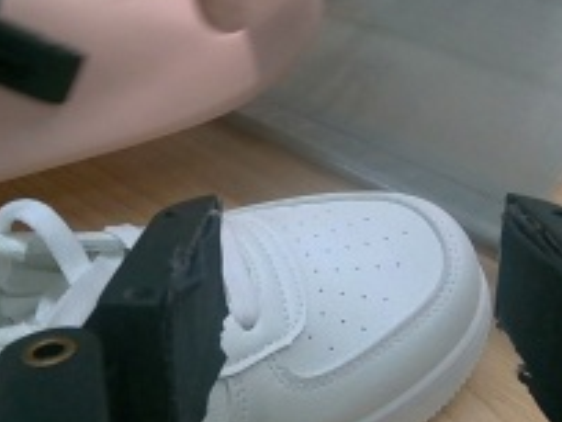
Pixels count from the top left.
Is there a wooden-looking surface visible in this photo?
Yes, a light brown surface with a wood-like appearance is visible.

Give the depth of the point at (389, 106) relative to the camera. Tell me briefly.
Roughly 34.8 cm.

How far away from the viewer does the white sneaker located at (334, 277) sit? Tell me briefly.
I'd say 19.4 cm.

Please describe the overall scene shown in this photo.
A white lace-up shoe with a perforated toe rests on a light brown, wood-like surface, with the dark fingers of a gripper on either side of its toe area. Behind it, at the upper left, is a smooth pink object that is only partly in view. A greyish, translucent-looking surface fills the upper right of the background.

What's the camera's distance to the point at (260, 103)? Tell me briefly.
About 36.0 cm.

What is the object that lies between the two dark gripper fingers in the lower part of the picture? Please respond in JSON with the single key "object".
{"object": "white sneaker"}

